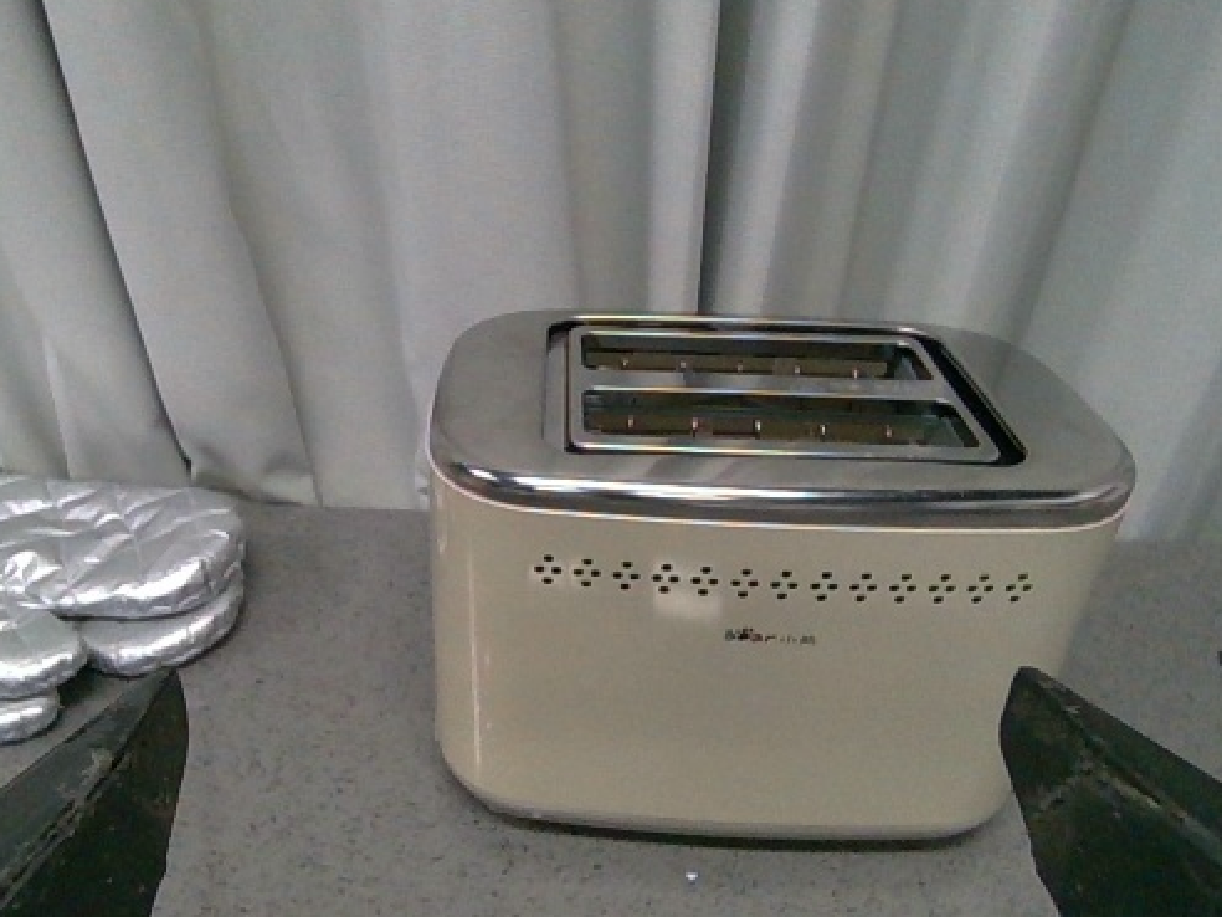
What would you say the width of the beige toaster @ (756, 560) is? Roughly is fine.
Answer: 23 cm
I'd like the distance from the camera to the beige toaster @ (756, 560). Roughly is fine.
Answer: 33 cm
